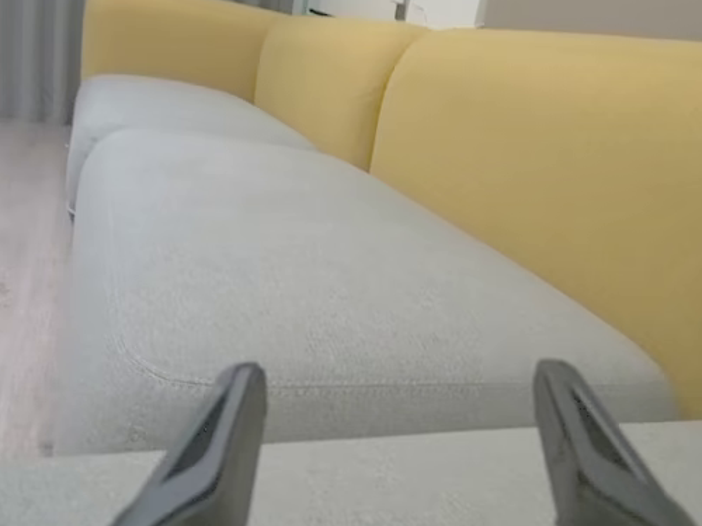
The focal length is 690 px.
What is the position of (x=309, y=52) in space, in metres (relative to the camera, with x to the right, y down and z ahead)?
(-0.119, -0.614, 2.087)

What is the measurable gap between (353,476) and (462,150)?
0.977 metres

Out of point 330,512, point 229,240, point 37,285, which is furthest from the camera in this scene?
point 37,285

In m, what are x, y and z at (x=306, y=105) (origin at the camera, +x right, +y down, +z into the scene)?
(-0.126, -0.451, 2.046)

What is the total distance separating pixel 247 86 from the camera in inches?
105.64

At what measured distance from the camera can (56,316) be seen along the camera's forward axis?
1.329m

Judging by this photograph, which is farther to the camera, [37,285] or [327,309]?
[37,285]

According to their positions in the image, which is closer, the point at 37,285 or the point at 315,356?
the point at 315,356

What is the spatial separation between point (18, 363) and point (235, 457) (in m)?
1.172

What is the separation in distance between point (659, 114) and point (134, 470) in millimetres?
732

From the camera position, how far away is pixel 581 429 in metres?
0.086

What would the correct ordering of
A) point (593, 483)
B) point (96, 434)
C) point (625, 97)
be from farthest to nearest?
point (625, 97), point (96, 434), point (593, 483)

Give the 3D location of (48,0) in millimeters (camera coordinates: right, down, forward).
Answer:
(-1343, -1164, 3227)

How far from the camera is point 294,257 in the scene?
695mm

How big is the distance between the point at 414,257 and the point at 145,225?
0.985 ft

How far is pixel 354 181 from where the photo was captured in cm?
122.1

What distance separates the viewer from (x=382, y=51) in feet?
5.440

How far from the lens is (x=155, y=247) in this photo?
702mm

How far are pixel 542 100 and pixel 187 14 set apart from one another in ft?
6.219

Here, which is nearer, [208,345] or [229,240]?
[208,345]

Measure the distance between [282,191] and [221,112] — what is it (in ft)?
3.362

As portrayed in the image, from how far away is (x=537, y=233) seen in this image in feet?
3.252

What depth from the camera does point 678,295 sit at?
0.736 meters
